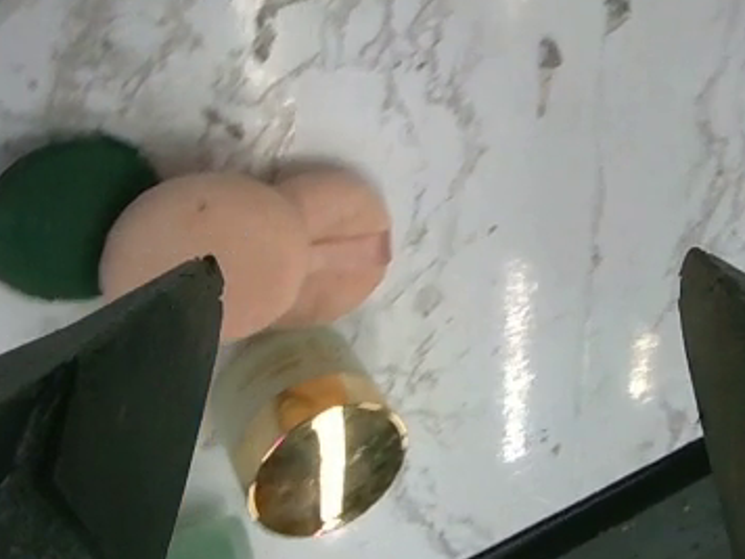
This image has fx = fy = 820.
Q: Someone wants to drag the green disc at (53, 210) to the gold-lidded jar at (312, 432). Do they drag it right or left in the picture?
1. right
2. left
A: 1
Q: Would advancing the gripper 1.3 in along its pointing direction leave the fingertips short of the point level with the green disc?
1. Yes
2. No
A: 1
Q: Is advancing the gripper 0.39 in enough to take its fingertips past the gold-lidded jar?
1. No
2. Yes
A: 1
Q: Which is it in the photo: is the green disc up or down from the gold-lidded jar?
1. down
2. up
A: 2
